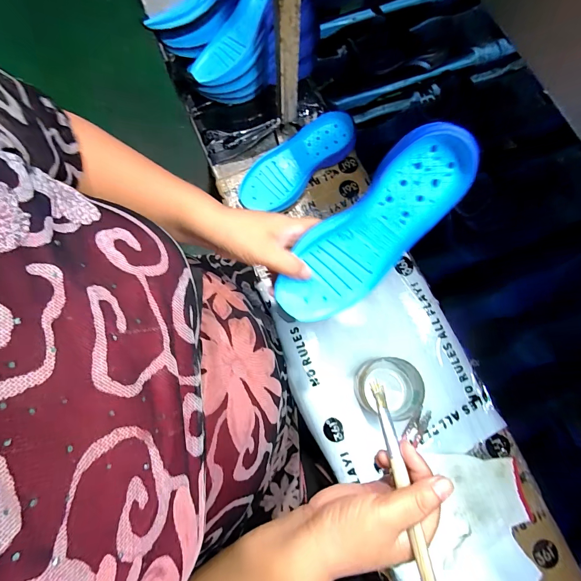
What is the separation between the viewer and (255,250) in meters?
0.332

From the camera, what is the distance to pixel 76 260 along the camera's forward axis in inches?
7.49

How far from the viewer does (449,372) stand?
489 mm

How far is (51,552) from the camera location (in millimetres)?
151

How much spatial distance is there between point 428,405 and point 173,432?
0.388 metres

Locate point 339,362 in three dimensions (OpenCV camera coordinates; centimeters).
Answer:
(7.4, 10.8, 49.5)

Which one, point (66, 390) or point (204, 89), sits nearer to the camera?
point (66, 390)

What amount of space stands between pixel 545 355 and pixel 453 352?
19.4cm

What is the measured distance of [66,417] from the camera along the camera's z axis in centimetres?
16.6

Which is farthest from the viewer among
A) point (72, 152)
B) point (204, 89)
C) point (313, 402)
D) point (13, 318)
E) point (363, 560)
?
point (204, 89)

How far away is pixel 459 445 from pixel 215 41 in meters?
0.723

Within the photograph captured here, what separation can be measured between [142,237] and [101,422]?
12.2cm

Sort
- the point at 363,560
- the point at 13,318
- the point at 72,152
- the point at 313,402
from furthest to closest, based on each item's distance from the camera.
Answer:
1. the point at 313,402
2. the point at 72,152
3. the point at 363,560
4. the point at 13,318

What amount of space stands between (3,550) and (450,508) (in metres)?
0.490

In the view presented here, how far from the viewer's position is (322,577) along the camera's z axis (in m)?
0.249

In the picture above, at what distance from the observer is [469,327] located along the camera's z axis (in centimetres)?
56.6

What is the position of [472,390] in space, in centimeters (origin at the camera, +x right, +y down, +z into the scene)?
(26.7, 14.7, 48.5)

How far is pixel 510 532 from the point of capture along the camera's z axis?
44.0 cm

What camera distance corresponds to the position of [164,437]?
0.679 feet

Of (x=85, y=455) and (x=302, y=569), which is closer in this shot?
(x=85, y=455)

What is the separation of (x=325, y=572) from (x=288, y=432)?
0.280 m

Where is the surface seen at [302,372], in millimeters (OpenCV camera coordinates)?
(17, 121, 489)
